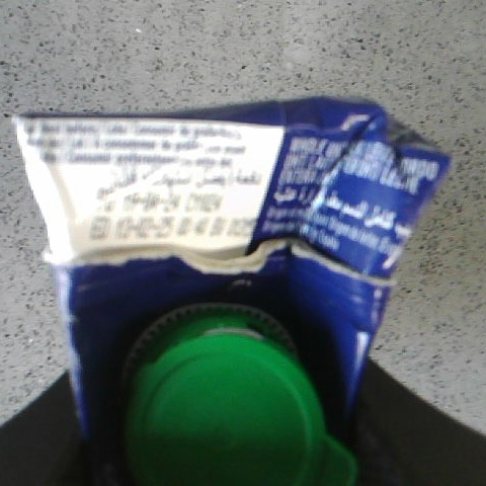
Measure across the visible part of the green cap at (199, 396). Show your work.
Real size ≈ 2.8 cm
Endpoints: (131, 396), (316, 396)
Size in the image = 316 - 131 = 185 px
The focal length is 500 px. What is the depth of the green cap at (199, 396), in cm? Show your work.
Distance from the camera = focal length * real size / size in the image = 500 * 2.8 / 185 = 7.6 cm
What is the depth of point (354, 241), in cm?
7.7
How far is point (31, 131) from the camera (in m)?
0.061
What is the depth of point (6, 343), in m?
0.265
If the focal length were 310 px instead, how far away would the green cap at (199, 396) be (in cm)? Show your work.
Distance from the camera = focal length * real size / size in the image = 310 * 2.8 / 185 = 4.7 cm
